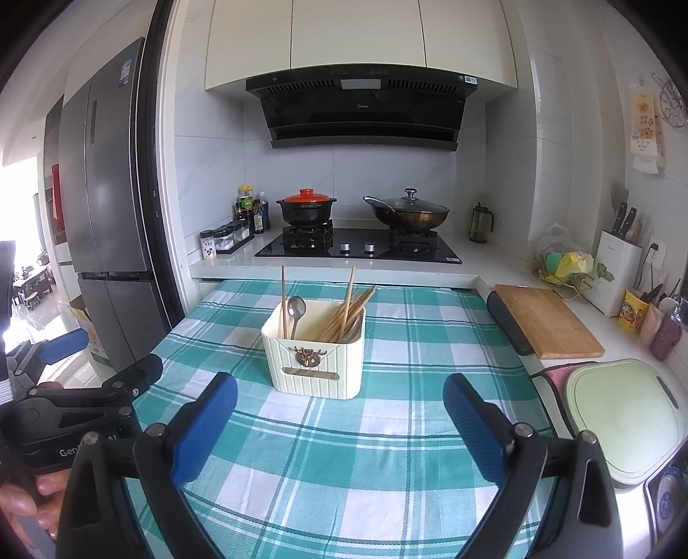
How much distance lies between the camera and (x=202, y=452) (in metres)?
0.078

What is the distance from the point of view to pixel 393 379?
478 millimetres

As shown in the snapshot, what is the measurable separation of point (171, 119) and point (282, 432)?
98.8 centimetres

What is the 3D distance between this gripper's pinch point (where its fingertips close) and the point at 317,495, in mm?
273

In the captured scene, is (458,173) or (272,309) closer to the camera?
(272,309)

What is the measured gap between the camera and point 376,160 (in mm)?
1167

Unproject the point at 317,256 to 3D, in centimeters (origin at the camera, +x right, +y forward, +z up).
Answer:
(-7.7, 92.0, 14.4)

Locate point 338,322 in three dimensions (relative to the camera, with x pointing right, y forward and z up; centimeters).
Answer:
(-0.2, 47.8, -4.5)

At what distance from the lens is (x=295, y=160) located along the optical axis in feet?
3.971

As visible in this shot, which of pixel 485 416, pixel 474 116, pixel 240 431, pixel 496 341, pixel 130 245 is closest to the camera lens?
pixel 485 416

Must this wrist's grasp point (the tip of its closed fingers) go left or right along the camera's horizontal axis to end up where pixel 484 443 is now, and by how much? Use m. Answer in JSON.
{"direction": "right", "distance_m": 0.053}

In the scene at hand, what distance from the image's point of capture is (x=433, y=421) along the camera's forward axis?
38.3 cm

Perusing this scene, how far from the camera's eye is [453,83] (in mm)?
666

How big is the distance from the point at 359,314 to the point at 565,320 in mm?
525

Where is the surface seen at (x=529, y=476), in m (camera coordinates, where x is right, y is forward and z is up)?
(0.056, 0.049, -0.053)

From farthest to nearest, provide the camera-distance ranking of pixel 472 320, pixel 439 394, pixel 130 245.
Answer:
pixel 130 245
pixel 472 320
pixel 439 394

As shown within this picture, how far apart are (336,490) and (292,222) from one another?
0.961 metres

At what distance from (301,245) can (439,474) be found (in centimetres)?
92.8

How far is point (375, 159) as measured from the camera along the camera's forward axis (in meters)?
1.167

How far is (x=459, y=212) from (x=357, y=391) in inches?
44.97

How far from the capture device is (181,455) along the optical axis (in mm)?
65

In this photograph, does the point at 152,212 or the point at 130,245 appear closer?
the point at 152,212

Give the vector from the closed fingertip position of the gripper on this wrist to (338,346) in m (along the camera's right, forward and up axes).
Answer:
(-0.002, 0.253, -0.036)

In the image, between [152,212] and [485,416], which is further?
[152,212]

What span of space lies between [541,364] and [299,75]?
114.1cm

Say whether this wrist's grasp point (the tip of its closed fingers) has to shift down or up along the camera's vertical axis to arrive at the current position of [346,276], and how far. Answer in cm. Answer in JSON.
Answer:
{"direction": "up", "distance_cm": 10.3}

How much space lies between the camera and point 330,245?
1.031m
